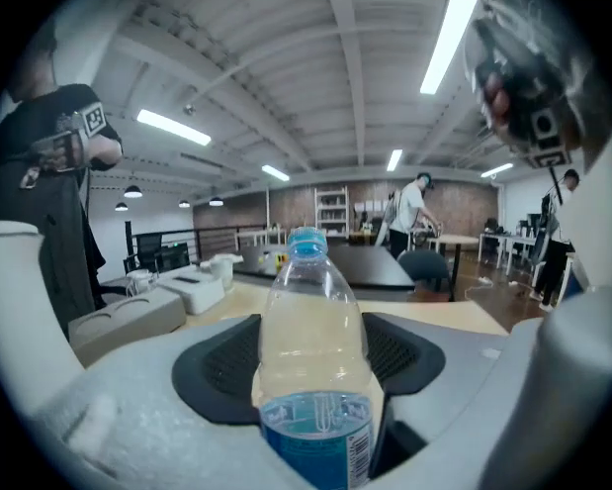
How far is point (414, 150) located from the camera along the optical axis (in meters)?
2.969

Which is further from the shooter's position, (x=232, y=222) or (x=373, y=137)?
(x=232, y=222)

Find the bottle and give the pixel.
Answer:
(311, 359)

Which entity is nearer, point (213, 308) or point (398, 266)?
point (213, 308)

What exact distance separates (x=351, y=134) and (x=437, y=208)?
380.5 centimetres

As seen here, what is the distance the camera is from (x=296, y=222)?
536.7 cm

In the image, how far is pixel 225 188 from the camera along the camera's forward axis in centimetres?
551.5

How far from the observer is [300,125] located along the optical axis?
2591 millimetres

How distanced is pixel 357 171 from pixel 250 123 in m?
3.570

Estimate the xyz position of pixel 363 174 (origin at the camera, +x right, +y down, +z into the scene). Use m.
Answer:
(1.880, -2.313, 4.448)

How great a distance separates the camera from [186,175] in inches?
153.68

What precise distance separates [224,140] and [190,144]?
31.95 inches

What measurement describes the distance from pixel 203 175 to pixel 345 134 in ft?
15.680

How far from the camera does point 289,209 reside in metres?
5.334

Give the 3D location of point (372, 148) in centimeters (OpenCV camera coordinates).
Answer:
(172.3, -250.9, 329.9)

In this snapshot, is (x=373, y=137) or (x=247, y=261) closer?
(x=247, y=261)

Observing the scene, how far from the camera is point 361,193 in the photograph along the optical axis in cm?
466.1

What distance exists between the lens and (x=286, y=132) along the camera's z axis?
273.5cm
